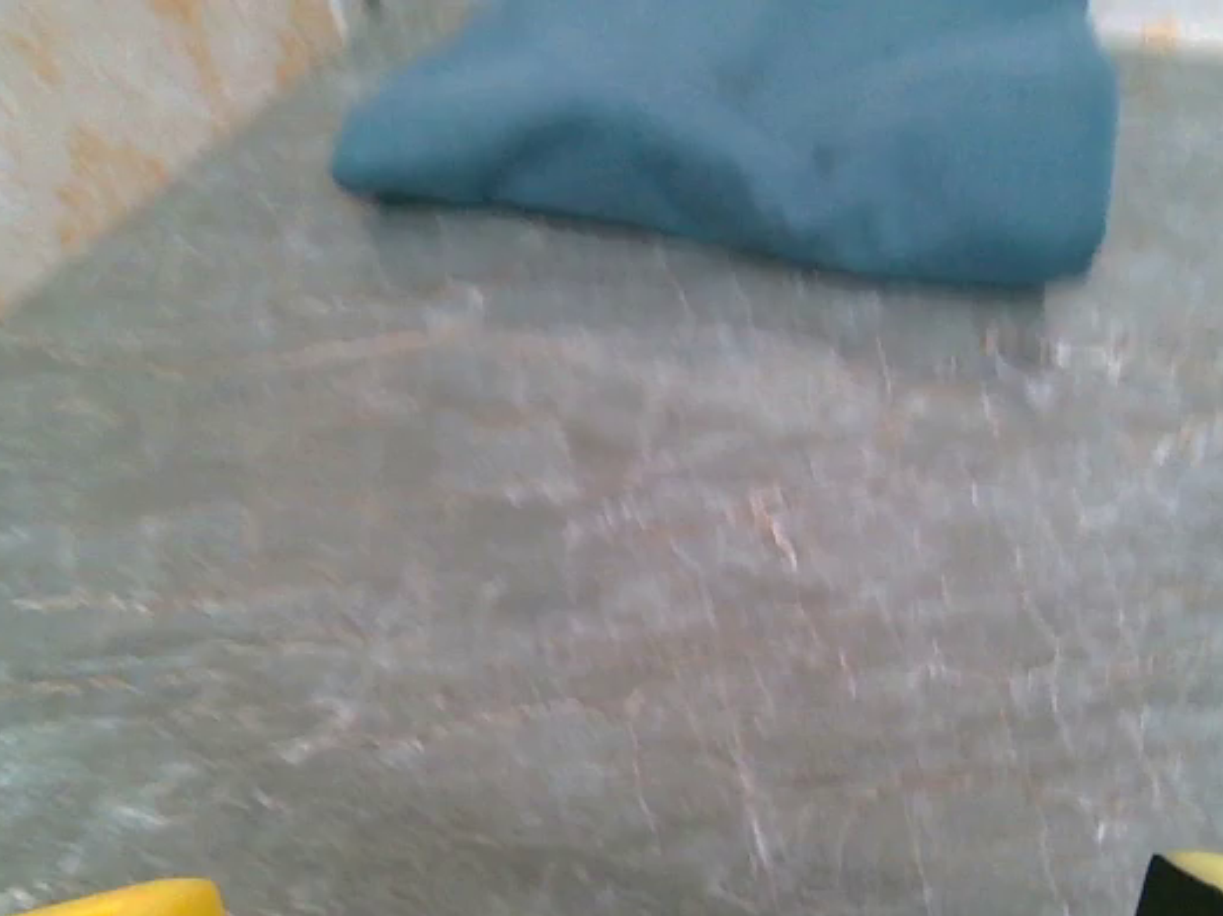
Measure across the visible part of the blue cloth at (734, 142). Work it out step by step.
Physical span ≈ 21.3 cm
Edge pixels: (338, 142), (1114, 142)
Span in the image = 1114 − 338 = 776 px
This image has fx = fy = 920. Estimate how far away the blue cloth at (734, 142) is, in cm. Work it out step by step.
Depth = focal length × physical span / span in the image = 920 × 21.3 / 776 = 25.3 cm
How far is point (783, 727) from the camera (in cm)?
17.4
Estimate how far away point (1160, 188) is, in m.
0.30
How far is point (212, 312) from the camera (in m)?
0.26
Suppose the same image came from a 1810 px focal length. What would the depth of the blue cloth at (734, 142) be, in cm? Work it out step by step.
Depth = focal length × physical span / span in the image = 1810 × 21.3 / 776 = 49.7 cm
